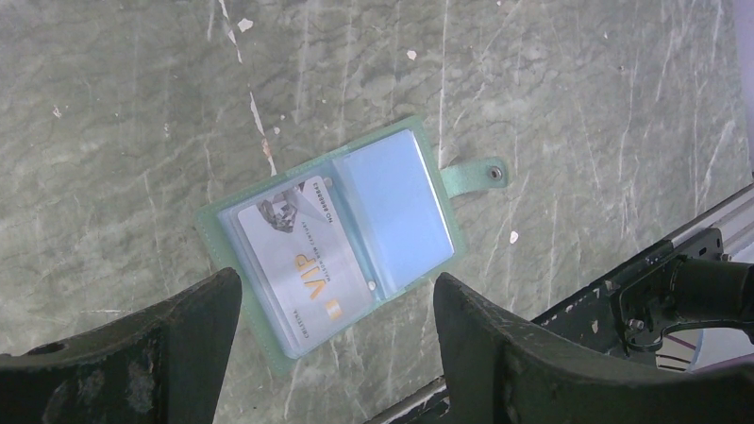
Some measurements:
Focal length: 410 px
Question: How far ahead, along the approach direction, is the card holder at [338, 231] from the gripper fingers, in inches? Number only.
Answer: 2.8

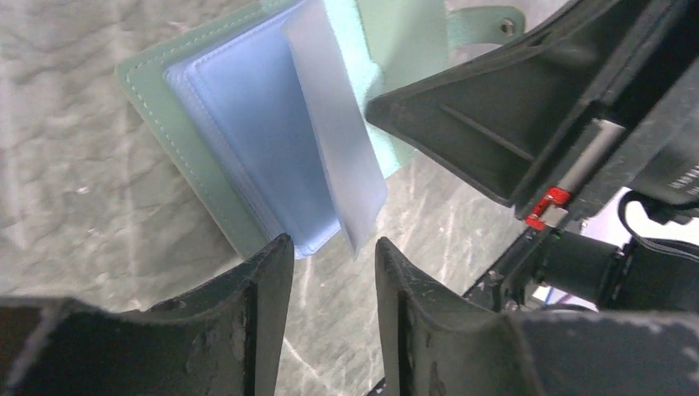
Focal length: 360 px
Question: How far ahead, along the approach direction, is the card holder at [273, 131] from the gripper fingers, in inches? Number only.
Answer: 1.0

